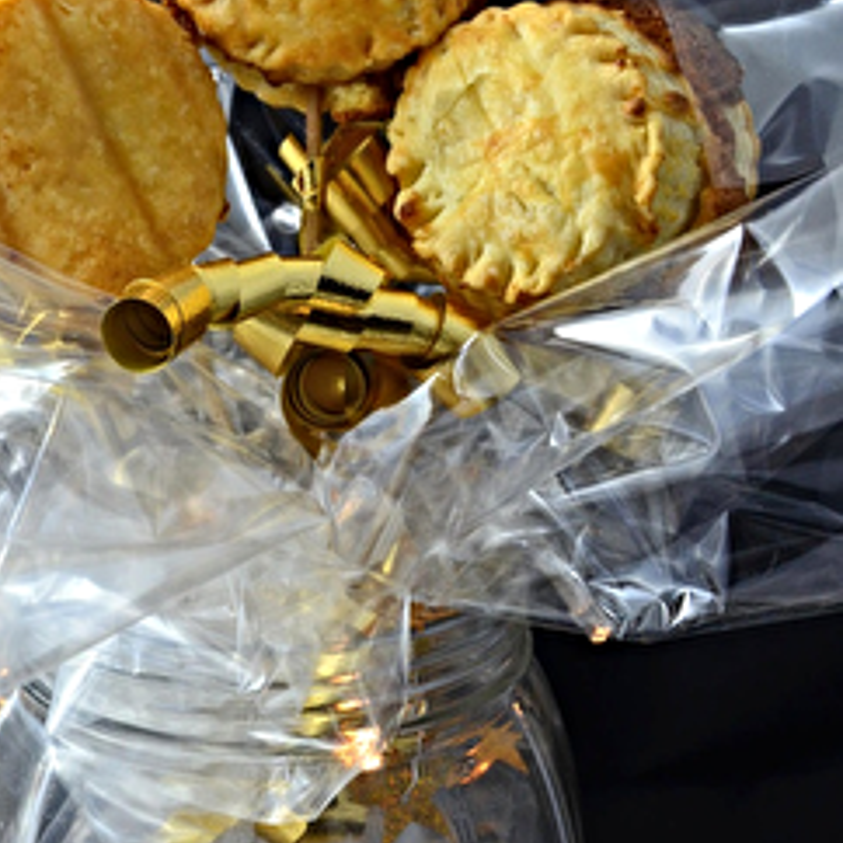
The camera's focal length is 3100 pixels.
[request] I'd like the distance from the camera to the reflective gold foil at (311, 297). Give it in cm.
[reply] Around 56.2 cm.
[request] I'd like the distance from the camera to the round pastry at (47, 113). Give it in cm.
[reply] Around 55.5 cm.
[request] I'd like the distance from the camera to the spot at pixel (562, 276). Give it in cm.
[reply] Around 56.0 cm.
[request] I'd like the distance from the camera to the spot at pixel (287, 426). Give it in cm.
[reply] Around 60.5 cm.
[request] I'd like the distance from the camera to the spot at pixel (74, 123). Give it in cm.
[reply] Around 55.8 cm.
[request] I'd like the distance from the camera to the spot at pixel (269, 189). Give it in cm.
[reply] Around 67.3 cm.
